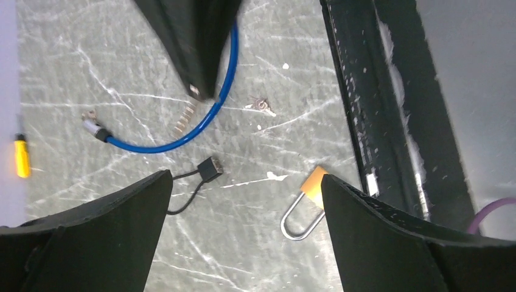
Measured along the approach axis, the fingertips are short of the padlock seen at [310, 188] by 11.5 cm.
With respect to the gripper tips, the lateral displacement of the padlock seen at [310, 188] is 8.2 cm right.
